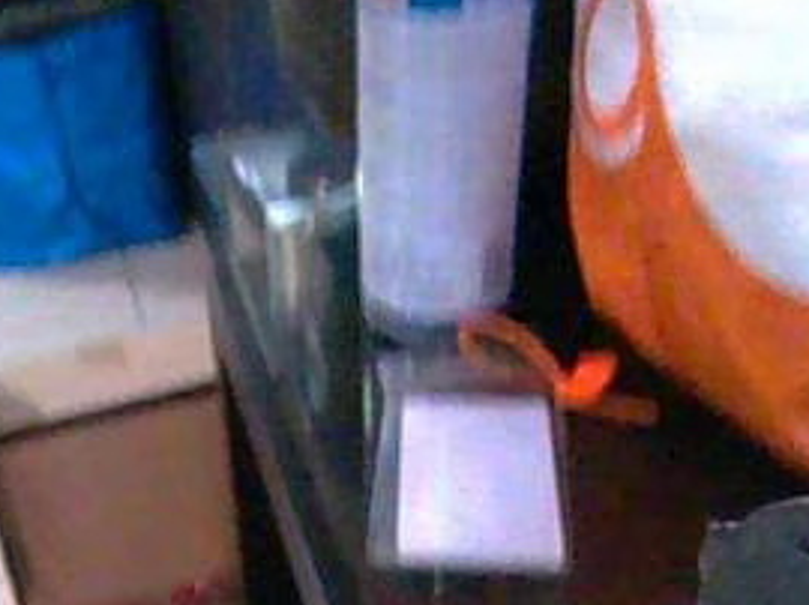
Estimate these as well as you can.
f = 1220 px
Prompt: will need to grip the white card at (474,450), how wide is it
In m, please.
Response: Approx. 0.051 m.

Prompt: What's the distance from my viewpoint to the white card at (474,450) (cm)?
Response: Approx. 41.6 cm.

